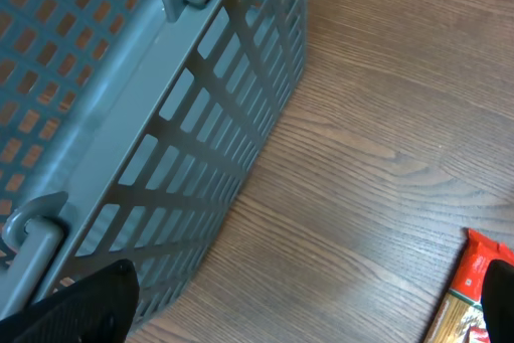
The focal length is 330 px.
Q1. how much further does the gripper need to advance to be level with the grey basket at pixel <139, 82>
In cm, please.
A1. Roughly 6.7 cm ahead of the tips.

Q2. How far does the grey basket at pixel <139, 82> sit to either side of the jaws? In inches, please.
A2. 2.7 in to the left, more or less.

